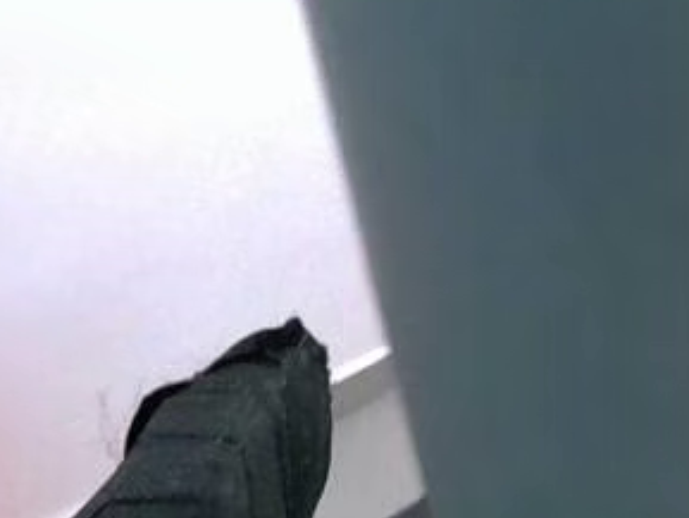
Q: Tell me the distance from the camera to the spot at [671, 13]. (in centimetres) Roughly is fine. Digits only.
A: 4
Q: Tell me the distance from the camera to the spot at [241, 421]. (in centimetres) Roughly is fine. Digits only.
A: 9
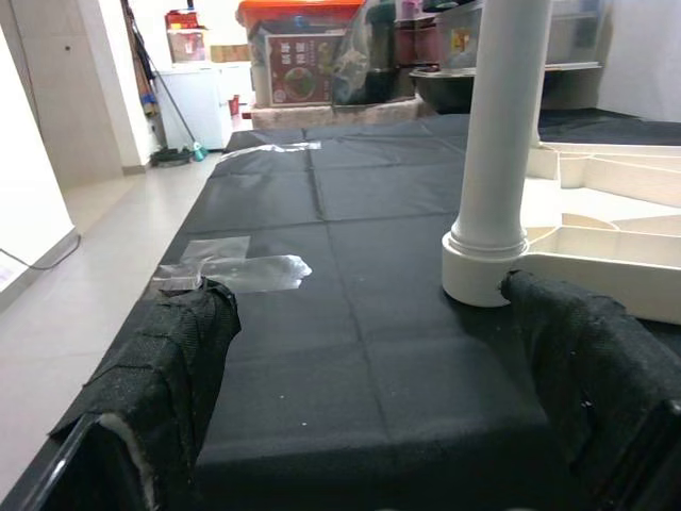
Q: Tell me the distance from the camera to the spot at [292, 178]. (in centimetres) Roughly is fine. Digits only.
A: 58
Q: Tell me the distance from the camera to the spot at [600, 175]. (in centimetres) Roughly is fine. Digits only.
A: 45
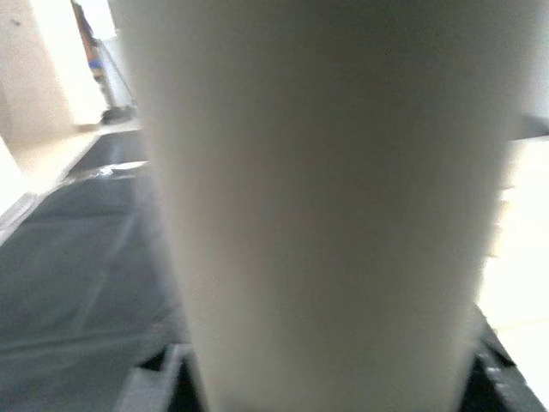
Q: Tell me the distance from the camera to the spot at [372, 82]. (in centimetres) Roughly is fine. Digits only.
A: 4
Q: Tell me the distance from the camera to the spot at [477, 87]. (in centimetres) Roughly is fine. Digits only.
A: 4
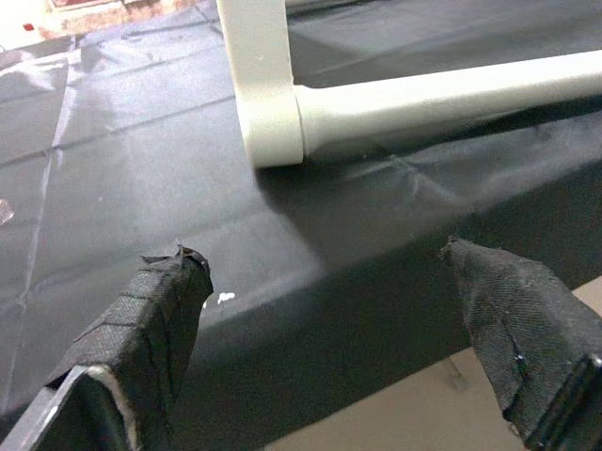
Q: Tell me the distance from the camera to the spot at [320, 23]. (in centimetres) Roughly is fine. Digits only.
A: 58
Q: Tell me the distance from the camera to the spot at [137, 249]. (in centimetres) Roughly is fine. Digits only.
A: 25
